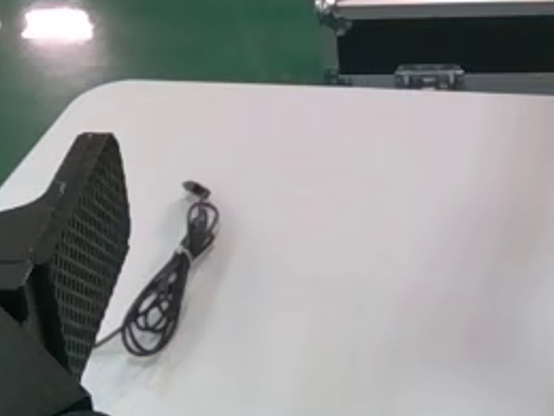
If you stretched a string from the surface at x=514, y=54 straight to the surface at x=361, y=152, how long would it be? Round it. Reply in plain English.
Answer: I get 95cm.
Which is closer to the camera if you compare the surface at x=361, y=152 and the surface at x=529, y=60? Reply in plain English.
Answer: Closer: the surface at x=361, y=152
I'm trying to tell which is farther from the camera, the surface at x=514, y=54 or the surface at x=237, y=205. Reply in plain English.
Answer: The surface at x=514, y=54 is farther.
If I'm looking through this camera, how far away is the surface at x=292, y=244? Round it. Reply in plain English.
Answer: I'd say 72cm.
